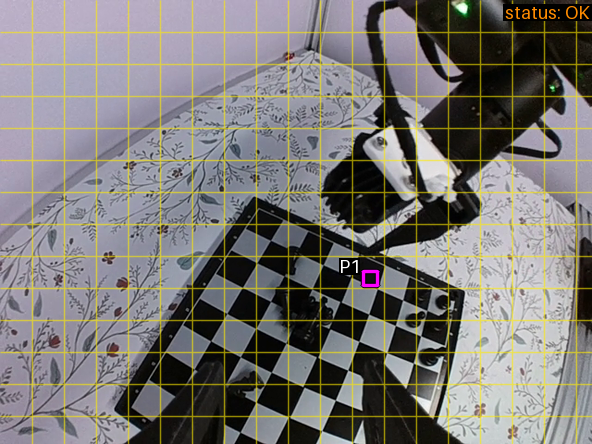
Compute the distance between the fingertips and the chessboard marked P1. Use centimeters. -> 25 cm
